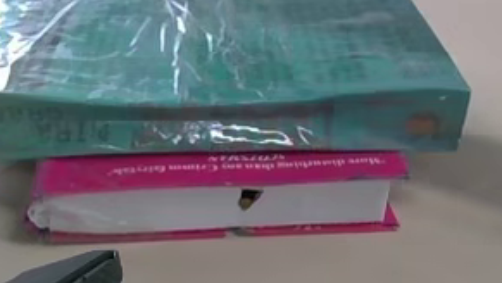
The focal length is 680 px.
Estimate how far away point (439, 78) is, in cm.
29.1
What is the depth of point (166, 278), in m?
0.261
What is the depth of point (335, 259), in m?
0.278
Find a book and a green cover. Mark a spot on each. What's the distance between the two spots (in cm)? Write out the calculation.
Book: pixel (144, 195), depth: about 27.6 cm
Green cover: pixel (52, 61), depth: about 28.9 cm
Difference across the image: about 7.3 cm
Depth difference = 28.9 - 27.6 = 1.3 cm
Distance = sqrt(difference across the image^2 + depth difference^2) = sqrt(7.3^2 + 1.3^2) = 7.4 cm
